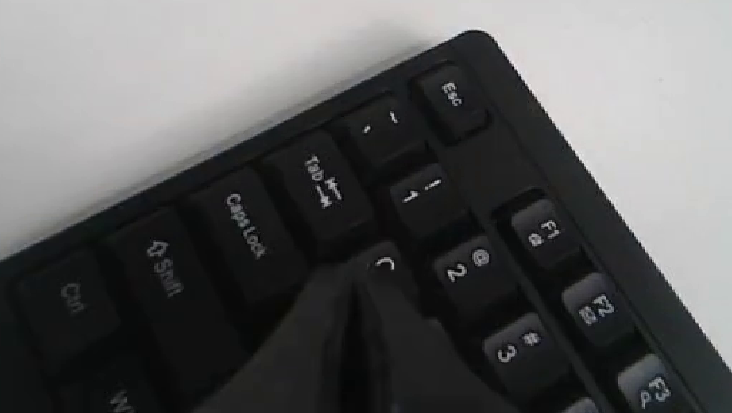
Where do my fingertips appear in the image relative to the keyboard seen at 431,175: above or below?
Below.

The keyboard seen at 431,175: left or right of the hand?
Right.

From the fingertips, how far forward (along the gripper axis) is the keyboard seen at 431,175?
4.7 cm.

